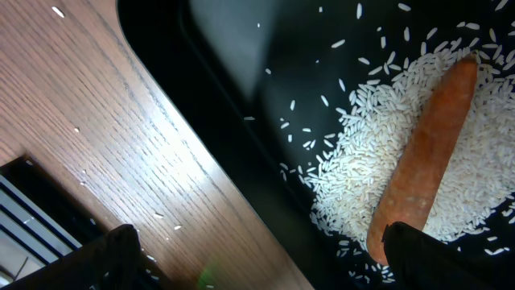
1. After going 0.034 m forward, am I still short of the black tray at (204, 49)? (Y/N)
Y
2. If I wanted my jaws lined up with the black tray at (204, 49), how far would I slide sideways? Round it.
left: 3 cm
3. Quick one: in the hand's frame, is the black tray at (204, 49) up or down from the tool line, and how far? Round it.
up: 6 cm
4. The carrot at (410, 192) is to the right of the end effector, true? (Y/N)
Y
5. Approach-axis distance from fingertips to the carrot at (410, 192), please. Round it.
5 cm
